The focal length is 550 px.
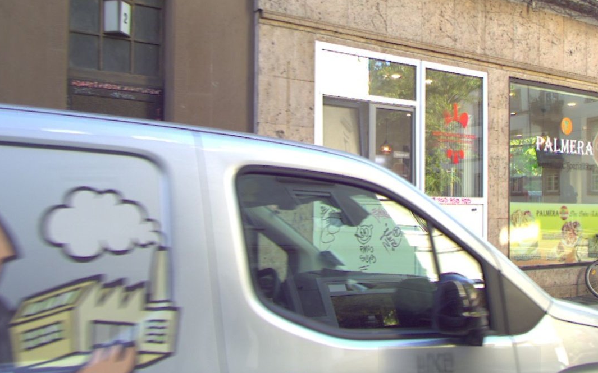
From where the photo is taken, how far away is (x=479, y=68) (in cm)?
783

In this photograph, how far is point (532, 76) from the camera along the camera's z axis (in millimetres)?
8355

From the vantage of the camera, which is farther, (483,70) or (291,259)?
(483,70)

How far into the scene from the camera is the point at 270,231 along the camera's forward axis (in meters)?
3.25

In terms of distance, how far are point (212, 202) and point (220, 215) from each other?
12 centimetres

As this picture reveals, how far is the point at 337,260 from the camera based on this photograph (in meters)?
3.41

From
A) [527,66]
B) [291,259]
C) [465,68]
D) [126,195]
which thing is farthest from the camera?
[527,66]

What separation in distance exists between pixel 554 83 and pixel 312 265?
6.89 m

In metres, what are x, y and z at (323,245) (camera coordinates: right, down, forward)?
(0.15, 0.36, 3.43)

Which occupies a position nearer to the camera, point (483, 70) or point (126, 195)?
point (126, 195)

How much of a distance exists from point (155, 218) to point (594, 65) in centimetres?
956

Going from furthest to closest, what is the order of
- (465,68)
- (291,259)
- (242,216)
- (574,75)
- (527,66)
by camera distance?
(574,75) → (527,66) → (465,68) → (291,259) → (242,216)

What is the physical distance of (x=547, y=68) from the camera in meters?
8.47

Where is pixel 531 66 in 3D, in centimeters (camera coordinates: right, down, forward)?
(354, -175, 832)

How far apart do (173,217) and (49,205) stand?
302mm

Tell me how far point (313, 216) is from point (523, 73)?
7619 millimetres

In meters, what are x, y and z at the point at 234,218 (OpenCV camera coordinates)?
(-0.18, 0.09, 1.60)

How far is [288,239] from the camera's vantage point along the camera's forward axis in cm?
325

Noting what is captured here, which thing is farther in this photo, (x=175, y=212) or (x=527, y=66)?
(x=527, y=66)

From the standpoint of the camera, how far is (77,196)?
140cm

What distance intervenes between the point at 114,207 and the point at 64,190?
0.47 ft

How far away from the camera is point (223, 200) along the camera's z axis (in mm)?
1616

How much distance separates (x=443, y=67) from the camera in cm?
749
